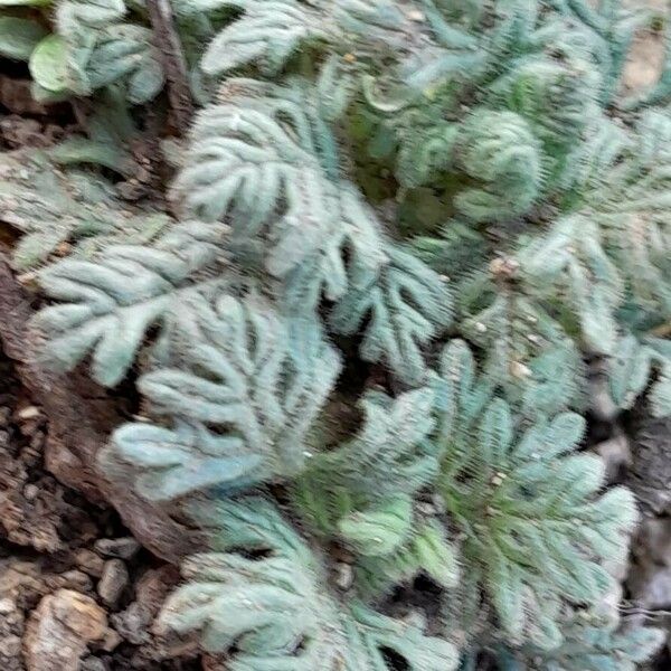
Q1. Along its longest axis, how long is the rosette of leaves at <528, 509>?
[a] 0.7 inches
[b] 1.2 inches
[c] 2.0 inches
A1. b

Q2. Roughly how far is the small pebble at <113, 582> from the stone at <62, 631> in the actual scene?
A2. 0.3 inches

